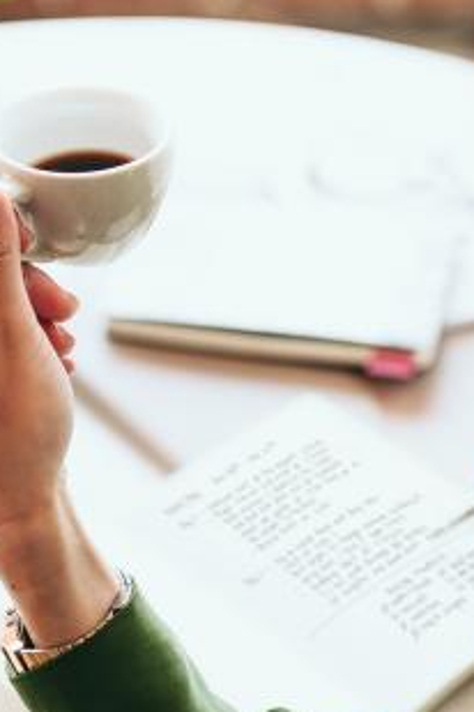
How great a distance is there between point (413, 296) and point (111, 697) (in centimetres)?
54

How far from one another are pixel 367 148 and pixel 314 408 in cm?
41

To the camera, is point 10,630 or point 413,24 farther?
point 413,24

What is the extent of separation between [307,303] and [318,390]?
0.08 meters

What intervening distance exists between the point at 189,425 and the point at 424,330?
0.19m

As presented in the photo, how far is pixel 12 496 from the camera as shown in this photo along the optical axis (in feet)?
2.65

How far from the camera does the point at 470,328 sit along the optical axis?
122 cm

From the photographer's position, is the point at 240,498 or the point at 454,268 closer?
the point at 240,498

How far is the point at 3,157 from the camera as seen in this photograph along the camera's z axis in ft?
3.10

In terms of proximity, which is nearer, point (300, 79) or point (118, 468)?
point (118, 468)

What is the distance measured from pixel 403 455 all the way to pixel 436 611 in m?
0.15

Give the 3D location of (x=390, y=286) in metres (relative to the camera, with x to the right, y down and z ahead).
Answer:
(0.12, -0.05, 1.22)

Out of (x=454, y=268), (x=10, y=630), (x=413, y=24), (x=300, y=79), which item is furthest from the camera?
(x=413, y=24)

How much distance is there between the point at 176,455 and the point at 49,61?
2.03ft

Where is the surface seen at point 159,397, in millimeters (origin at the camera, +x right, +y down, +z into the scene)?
(-57, 31, 1147)

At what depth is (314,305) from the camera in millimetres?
1199

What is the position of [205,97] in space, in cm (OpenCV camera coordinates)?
(-3, -25, 152)

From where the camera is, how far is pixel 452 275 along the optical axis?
1248mm

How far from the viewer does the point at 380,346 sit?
1.15 meters

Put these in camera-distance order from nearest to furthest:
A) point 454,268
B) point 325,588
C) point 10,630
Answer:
1. point 10,630
2. point 325,588
3. point 454,268

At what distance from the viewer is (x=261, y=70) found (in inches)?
61.7

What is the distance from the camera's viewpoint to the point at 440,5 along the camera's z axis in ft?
9.66

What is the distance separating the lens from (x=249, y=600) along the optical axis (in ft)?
3.12
